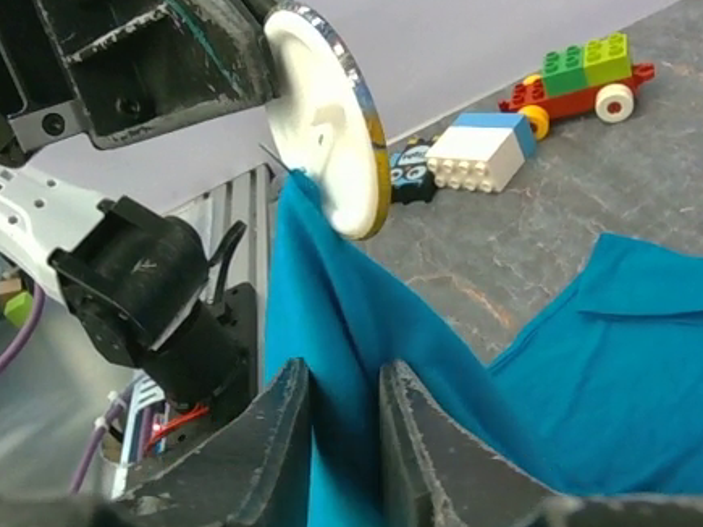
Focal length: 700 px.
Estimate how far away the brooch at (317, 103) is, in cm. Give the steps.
Physical size: about 4.1 cm
Endpoints: (286, 9), (363, 239)
Size in pixels = sqrt((363 - 286)^2 + (239 - 9)^2) = 243 px
Depth = focal length * physical size / size in pixels = 700 * 4.1 / 243 = 11.8 cm
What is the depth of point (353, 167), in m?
0.117
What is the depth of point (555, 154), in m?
0.538
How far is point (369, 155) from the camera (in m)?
0.112
